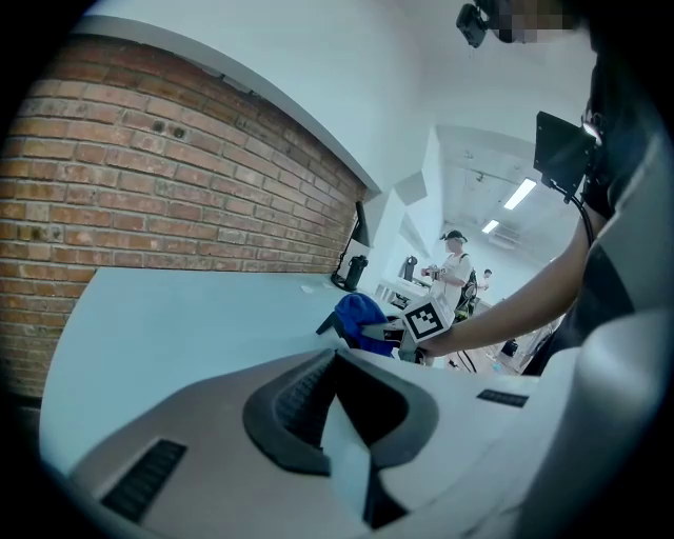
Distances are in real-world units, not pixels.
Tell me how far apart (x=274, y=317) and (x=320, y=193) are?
2.175 feet

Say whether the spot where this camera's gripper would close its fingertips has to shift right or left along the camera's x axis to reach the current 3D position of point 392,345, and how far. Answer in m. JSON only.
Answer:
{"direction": "right", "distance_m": 0.118}

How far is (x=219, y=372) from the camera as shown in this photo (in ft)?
0.705

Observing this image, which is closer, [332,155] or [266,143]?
[266,143]

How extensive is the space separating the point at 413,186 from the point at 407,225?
1.009 meters

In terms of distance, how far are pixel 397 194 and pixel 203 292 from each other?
1289 millimetres

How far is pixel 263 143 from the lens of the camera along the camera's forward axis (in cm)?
49.1

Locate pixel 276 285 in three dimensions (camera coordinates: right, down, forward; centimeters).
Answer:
(-25.3, 7.7, 63.9)

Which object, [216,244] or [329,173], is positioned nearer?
[216,244]

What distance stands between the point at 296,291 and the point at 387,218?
84.2 cm

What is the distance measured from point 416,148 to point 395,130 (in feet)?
0.639

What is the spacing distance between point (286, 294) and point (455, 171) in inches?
156.43

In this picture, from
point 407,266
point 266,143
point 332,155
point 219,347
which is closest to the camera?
point 219,347

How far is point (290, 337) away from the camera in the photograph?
0.382 meters

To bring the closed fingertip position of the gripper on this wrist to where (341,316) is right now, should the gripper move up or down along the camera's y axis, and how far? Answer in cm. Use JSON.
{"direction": "down", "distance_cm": 6.4}

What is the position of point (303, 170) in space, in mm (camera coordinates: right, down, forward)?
(-155, -458, 671)

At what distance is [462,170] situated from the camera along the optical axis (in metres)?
2.435

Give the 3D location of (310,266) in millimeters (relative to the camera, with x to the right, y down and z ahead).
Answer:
(-163, -4, 957)

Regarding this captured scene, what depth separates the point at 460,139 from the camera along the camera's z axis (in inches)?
67.18

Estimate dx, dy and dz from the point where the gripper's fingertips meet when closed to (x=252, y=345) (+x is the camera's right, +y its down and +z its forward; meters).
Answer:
(-0.195, 0.121, 0.198)

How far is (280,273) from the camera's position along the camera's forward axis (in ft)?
2.616

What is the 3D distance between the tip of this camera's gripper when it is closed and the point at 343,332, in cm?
27.9

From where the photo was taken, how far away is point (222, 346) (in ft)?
0.880

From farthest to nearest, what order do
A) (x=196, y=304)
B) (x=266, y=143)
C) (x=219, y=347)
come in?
(x=266, y=143) → (x=196, y=304) → (x=219, y=347)

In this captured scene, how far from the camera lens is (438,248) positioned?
4491 mm

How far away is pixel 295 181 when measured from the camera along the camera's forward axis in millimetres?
665

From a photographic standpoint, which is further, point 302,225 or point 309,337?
point 302,225
